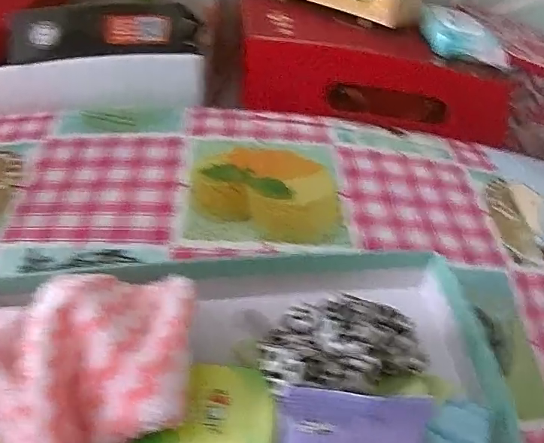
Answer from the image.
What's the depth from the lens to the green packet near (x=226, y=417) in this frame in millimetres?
174 millimeters
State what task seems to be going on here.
It looks like small items are being put into or taken out of an open box.
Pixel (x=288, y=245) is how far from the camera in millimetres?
294 millimeters
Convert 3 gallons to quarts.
Three gallons is 12 quarts.
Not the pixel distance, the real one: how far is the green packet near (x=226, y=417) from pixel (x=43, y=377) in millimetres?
75 millimeters
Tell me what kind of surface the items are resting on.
They are on a surface covered with a pink and white checked tablecloth with food pictures.
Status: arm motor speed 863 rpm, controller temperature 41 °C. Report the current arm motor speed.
863 rpm
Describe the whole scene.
An open box with a teal rim holds a pink and white fuzzy cloth, a black and white bundle, and some packets, including yellow-green and purple ones. It sits on a pink and white checked tablecloth printed with food pictures. Behind it are a red box with a handle hole and a white box with a black item above it.
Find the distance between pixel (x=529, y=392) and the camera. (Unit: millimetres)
236 millimeters
